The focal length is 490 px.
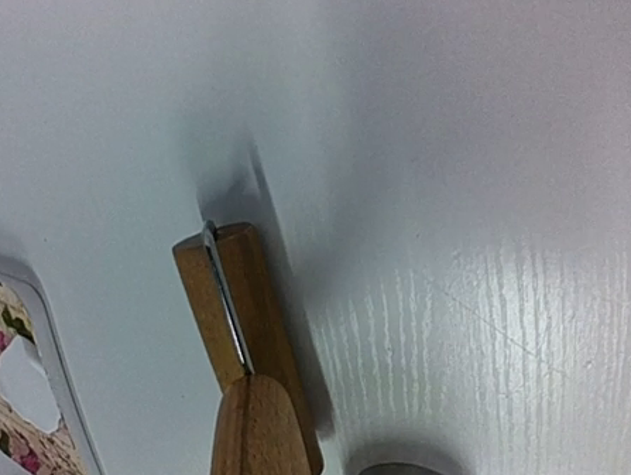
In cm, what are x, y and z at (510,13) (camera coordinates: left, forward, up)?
(-5.2, 11.5, 6.0)

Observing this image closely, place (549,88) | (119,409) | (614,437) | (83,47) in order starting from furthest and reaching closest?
(119,409)
(83,47)
(614,437)
(549,88)

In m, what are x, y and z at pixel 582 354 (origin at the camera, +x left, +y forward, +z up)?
(-0.086, 0.137, -0.035)

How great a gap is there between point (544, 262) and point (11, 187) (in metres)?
0.255

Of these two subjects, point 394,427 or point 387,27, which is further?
point 394,427

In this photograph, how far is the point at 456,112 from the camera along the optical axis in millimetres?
131

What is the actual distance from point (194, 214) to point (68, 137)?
7.6cm

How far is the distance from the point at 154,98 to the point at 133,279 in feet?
0.279

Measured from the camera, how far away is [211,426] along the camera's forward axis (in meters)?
0.226

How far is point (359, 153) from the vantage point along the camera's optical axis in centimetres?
14.7

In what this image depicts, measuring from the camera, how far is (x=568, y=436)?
0.483ft

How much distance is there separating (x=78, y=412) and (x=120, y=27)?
0.248 metres

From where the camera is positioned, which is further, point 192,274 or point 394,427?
point 394,427

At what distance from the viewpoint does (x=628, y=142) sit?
0.368 ft

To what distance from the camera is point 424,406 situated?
169 mm

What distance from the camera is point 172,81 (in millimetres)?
165

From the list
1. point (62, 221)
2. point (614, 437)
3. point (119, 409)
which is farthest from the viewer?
point (119, 409)

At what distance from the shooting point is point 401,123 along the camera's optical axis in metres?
0.138

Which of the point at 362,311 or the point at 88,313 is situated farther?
the point at 88,313

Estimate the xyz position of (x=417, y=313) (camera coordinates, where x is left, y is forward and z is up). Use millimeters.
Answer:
(-34, 157, -25)

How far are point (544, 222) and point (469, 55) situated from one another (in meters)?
0.051

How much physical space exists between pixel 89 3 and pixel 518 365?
0.210m

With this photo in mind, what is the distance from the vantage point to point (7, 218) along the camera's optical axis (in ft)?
0.798
